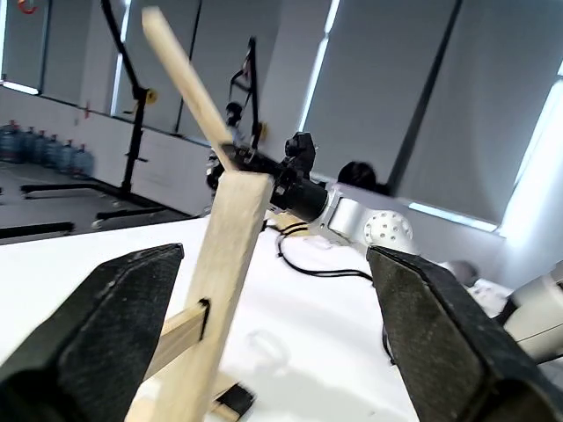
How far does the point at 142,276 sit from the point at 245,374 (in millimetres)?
300

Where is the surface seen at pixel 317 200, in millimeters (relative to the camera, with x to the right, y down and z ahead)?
(43, -37, 327)

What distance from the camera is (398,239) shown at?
0.313 metres

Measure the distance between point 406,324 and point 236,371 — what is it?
303mm

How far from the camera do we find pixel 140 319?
70mm

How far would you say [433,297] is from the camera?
0.201ft

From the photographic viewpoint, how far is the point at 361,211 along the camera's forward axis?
32.8 cm

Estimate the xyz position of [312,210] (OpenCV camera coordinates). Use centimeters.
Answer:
(3.8, -2.4, 32.9)

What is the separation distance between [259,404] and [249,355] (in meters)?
0.066

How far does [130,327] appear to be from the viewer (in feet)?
0.217

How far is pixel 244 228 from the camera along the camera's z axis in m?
0.207

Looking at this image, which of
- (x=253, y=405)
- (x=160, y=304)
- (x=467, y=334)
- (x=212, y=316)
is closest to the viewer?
(x=467, y=334)

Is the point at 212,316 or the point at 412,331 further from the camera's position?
the point at 212,316

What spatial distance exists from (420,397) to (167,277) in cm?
7.8

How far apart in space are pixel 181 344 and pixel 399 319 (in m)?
0.163

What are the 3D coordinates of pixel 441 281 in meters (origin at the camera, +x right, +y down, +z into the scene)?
(0.038, 0.012, 0.064)

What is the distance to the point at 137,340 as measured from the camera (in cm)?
6.9

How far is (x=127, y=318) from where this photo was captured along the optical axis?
0.213 feet

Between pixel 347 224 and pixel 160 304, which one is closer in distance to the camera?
pixel 160 304

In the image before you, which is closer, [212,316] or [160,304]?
[160,304]

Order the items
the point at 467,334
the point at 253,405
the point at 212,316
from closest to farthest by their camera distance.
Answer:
the point at 467,334 < the point at 212,316 < the point at 253,405

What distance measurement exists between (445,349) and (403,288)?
19mm

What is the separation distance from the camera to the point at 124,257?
0.232 ft
